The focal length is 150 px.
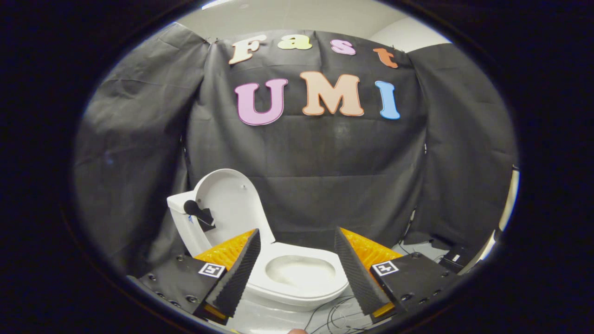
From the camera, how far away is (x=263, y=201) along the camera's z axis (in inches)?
31.35

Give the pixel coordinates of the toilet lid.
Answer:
(232, 204)

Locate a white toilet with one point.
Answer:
(297, 278)

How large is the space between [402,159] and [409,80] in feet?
2.201

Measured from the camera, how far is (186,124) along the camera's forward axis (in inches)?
27.19

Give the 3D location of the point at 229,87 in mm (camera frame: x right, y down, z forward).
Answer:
(-416, -582, 690)

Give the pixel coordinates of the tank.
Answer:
[178, 204]

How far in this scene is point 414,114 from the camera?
27.72 inches

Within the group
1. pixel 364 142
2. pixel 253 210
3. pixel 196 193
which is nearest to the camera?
pixel 196 193

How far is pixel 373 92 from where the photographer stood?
679 mm

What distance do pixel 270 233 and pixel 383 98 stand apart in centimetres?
103.1

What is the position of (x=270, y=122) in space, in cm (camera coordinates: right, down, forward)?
(-15.1, -29.9, 72.8)

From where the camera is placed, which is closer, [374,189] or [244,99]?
[244,99]

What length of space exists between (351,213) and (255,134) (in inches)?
29.08

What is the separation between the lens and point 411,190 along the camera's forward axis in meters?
0.813

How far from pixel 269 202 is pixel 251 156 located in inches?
11.88

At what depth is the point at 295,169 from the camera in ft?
2.570

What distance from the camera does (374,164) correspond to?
0.783 meters

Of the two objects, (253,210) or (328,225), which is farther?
(328,225)

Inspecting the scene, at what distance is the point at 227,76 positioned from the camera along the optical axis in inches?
26.35
